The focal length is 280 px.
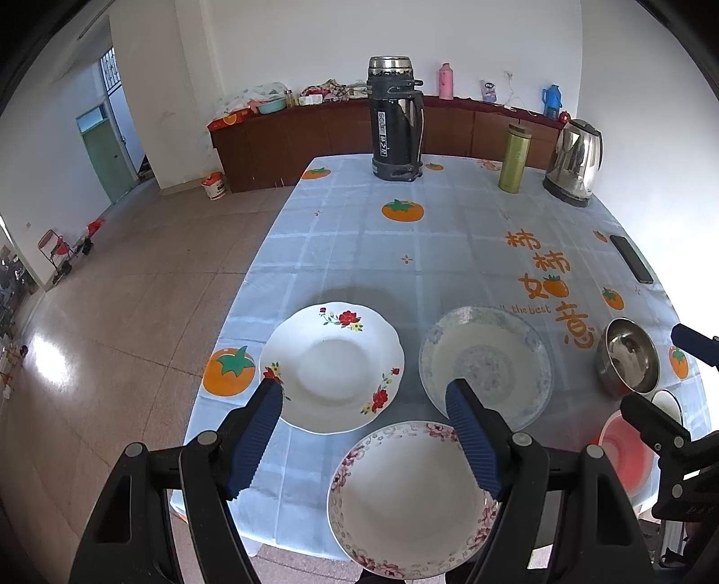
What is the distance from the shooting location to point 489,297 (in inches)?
15.76

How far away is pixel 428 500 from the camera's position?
23.8 centimetres

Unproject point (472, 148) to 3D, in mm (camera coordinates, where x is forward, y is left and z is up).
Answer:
(1952, -949, 1385)

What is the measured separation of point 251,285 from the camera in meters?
0.461

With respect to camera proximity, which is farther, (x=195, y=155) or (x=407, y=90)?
(x=195, y=155)

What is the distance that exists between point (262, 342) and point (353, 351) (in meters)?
0.138

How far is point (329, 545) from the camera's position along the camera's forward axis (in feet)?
0.700

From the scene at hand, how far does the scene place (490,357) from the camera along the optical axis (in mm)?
333

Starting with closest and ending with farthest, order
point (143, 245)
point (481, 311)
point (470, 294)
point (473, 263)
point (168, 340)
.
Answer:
point (481, 311), point (470, 294), point (473, 263), point (168, 340), point (143, 245)

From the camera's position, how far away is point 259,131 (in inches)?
80.25

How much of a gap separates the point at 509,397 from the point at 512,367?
1.71 inches

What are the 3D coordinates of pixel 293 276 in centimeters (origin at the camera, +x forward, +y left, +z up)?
(46.4, 11.9, 5.7)

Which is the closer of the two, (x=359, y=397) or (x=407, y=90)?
(x=359, y=397)

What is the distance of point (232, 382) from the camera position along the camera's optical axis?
1.141 ft

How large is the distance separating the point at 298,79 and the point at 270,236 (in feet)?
8.228

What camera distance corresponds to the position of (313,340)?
37.2 cm

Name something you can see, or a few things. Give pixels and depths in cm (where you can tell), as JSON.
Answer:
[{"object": "pink-rimmed plate", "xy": [409, 498], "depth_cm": 24.1}, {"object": "blue-patterned plate", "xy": [487, 364], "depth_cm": 32.8}, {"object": "red-flower plate", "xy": [332, 366], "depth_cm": 35.0}, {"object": "small white bowl", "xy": [668, 404]}, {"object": "desk", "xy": [449, 233], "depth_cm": 50.4}]

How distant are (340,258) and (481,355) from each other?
0.286 m
